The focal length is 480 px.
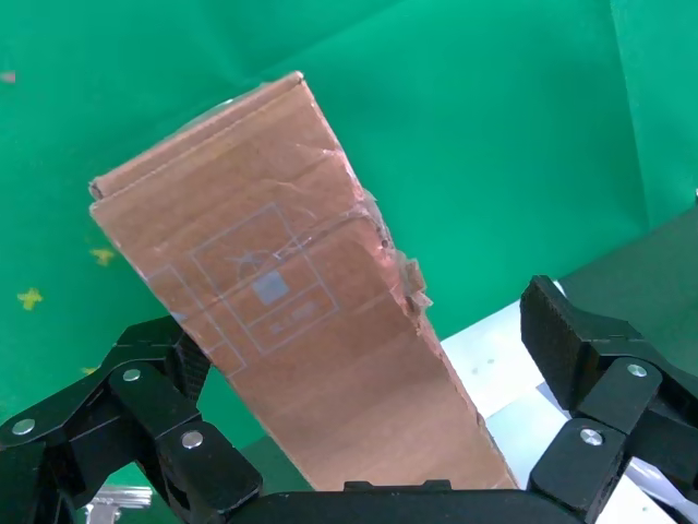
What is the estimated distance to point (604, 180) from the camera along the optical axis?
0.422 meters

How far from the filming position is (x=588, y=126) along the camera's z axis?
1.302 ft

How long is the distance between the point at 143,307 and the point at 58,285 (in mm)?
60

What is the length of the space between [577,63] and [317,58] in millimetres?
207

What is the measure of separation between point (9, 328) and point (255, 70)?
25.6 cm

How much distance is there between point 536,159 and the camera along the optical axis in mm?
396

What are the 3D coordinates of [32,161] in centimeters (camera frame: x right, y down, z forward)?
(-20.5, -6.5, 30.1)

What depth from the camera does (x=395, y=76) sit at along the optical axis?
338 millimetres

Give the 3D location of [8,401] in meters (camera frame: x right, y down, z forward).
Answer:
(-0.265, 0.108, 0.358)

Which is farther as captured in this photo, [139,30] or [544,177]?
[544,177]

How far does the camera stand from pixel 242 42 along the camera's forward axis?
306 mm

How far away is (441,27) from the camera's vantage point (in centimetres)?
33.4

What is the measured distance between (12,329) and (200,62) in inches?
9.23

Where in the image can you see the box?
[301, 284]

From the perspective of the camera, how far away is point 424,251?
399mm

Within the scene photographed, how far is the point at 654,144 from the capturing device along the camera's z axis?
42.1cm
